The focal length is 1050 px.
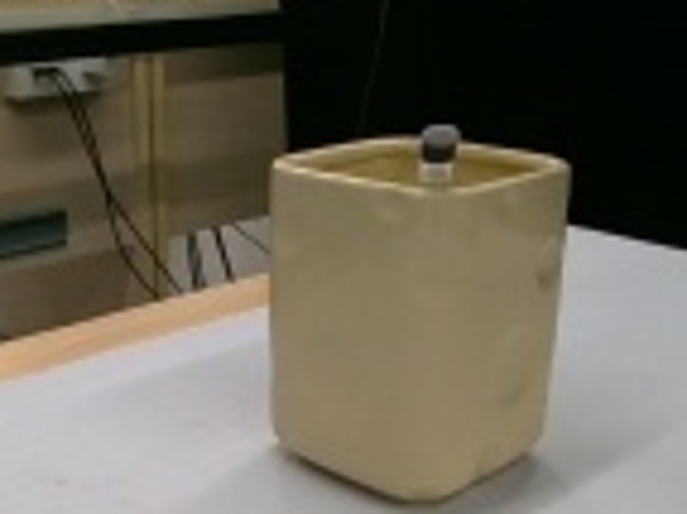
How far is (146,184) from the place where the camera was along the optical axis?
67.85 inches

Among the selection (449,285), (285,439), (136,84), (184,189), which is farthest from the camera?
(184,189)

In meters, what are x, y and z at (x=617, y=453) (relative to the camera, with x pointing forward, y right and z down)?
(0.400, 0.101, 0.074)

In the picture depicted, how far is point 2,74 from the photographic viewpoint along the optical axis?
1504mm

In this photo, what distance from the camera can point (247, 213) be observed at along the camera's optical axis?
74.00 inches

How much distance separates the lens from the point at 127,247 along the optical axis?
172.6 cm

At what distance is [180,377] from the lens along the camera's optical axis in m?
0.462

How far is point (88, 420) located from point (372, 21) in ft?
3.742

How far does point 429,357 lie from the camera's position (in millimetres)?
331

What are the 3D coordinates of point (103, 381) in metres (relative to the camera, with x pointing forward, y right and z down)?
(0.452, -0.107, 0.055)

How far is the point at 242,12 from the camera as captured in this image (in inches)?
59.42

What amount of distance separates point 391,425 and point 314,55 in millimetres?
1268

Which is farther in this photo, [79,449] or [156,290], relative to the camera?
[156,290]

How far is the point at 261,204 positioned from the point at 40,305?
46.4cm

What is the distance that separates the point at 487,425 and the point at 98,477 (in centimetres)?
13.9

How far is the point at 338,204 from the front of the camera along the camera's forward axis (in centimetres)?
33.5

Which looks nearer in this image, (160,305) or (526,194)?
(526,194)

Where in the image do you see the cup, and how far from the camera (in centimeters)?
(420,309), 32.7 centimeters
